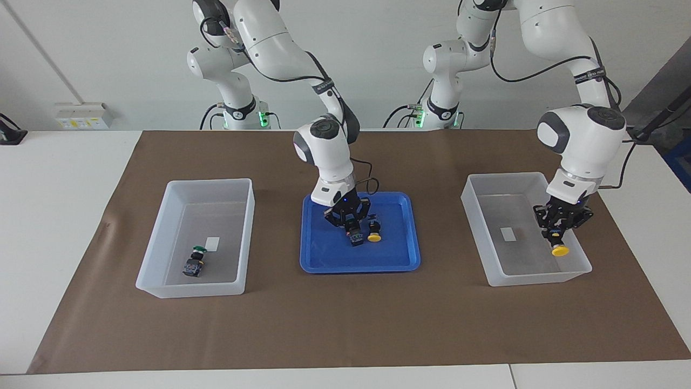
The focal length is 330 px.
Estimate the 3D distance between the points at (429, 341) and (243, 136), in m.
0.910
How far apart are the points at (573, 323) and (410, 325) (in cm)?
42.2
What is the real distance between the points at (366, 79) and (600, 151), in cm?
133.0
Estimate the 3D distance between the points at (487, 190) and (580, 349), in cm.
48.9
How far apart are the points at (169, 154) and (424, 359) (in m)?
1.028
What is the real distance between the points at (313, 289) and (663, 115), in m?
1.346
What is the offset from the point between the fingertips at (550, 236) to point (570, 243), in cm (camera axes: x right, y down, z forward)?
6.1, 2.1, 1.3
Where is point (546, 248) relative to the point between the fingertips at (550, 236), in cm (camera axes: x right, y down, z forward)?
4.4, 4.8, 9.1
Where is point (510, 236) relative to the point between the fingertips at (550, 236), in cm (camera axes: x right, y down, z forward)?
-5.9, 1.4, 9.7
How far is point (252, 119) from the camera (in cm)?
132.8
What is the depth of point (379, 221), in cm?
100.7
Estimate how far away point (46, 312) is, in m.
0.834
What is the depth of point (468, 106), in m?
1.989
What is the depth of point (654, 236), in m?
1.016
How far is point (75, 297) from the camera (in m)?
0.859
